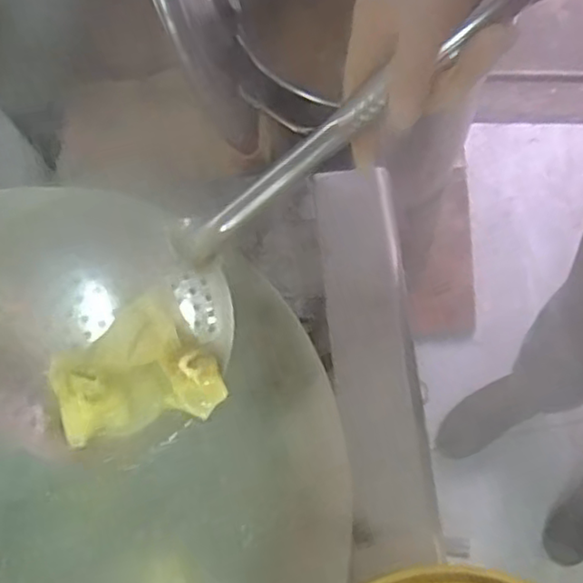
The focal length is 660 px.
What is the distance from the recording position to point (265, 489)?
0.484m

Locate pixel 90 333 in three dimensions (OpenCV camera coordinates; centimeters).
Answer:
(-14.5, 2.9, 48.9)

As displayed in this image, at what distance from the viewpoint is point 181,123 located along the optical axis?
1086 millimetres

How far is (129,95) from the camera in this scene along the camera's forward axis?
3.434ft

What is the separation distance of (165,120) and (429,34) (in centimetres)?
78.5

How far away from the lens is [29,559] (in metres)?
0.483

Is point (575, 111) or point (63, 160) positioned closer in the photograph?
point (63, 160)

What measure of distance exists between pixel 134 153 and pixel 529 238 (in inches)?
31.03

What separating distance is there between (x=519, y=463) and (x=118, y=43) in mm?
975

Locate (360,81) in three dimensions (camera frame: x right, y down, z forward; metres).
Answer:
(0.042, -0.128, 0.390)

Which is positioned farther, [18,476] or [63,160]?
[63,160]

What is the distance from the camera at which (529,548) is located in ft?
3.659

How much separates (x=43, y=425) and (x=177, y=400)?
0.090 m

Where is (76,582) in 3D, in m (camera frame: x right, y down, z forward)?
(-0.149, 0.202, 0.483)

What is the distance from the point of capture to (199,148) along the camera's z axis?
1.104 metres

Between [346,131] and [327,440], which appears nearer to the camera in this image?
[346,131]

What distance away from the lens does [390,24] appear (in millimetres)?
363

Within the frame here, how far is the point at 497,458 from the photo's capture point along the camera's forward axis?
1.178m

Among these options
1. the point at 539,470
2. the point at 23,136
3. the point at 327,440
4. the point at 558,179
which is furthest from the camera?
the point at 558,179

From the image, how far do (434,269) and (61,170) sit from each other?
71.0cm

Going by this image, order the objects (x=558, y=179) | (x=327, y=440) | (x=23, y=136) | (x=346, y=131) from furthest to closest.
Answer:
1. (x=558, y=179)
2. (x=23, y=136)
3. (x=327, y=440)
4. (x=346, y=131)

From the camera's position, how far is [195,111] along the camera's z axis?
3.546 feet

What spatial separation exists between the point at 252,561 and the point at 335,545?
0.198 ft
